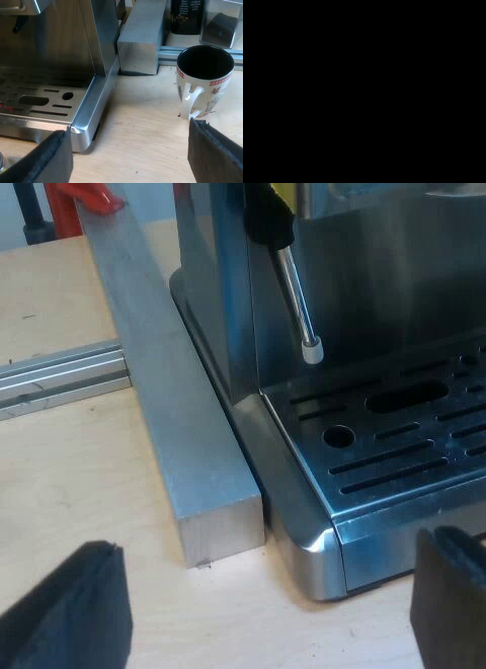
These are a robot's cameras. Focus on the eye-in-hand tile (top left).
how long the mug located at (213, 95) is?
4.5 inches
